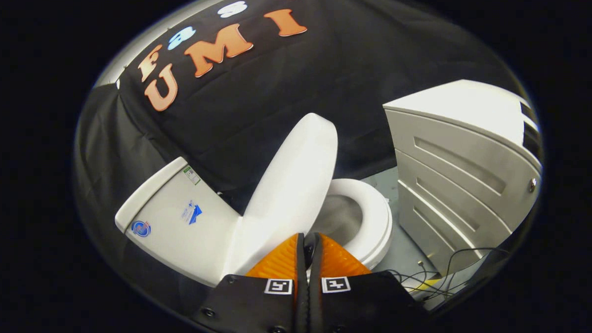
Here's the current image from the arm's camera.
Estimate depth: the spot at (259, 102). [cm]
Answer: 88.1 cm.
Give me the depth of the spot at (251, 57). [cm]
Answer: 70.9 cm.
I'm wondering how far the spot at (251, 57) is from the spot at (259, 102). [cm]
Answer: 36.3 cm.
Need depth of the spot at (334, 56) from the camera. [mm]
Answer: 696 mm.
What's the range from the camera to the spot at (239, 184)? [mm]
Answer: 1232 mm.
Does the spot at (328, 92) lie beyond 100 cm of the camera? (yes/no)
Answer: No.
